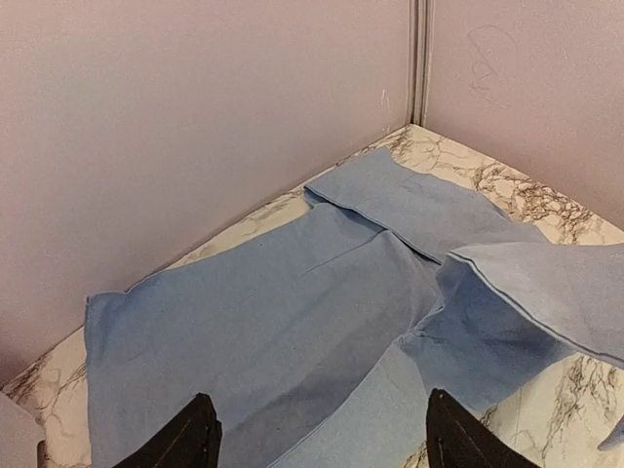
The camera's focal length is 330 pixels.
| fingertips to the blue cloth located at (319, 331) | 26.7 cm |
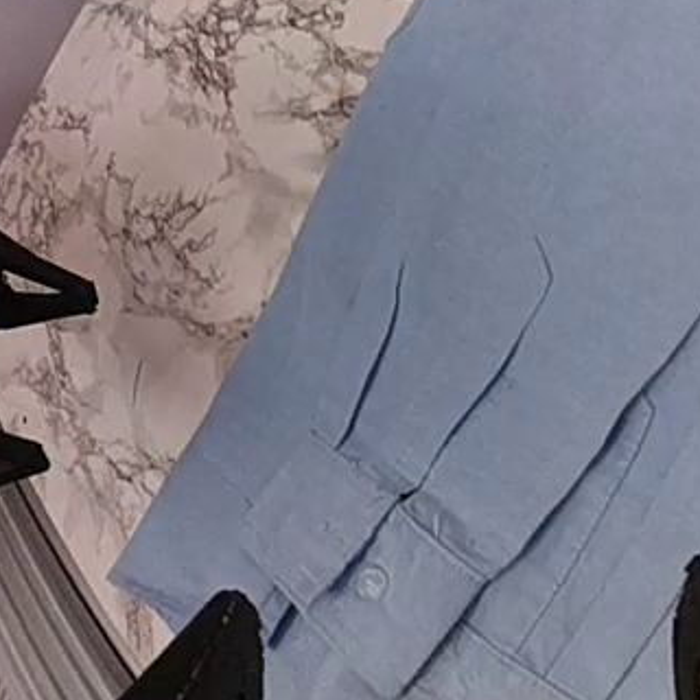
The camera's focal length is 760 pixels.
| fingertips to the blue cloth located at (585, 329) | 16.2 cm |
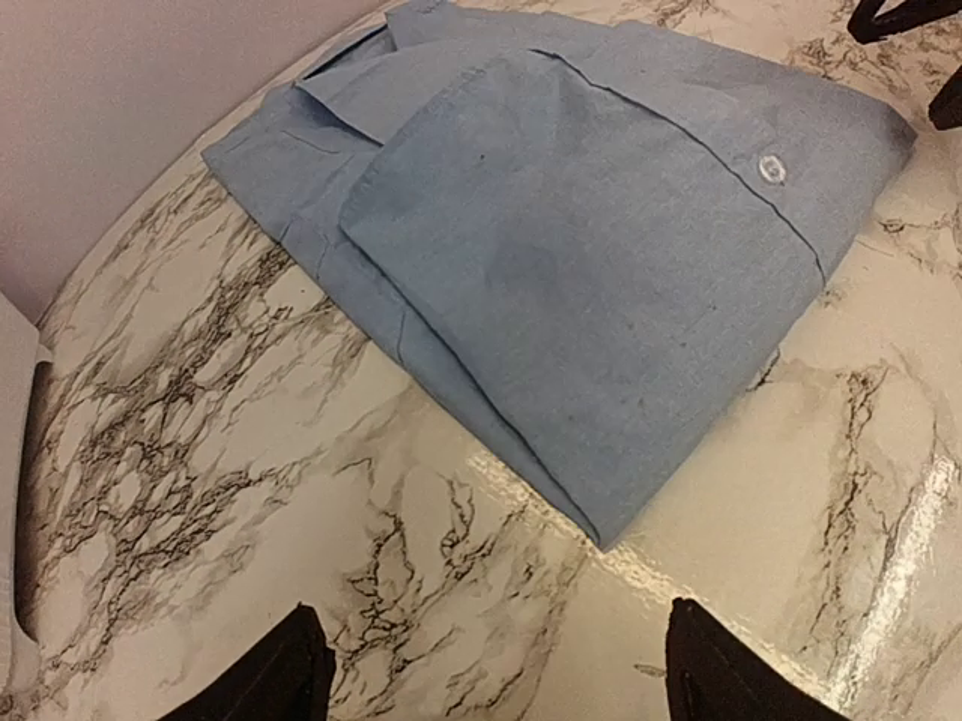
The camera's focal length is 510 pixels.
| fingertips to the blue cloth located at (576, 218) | 14.8 cm |
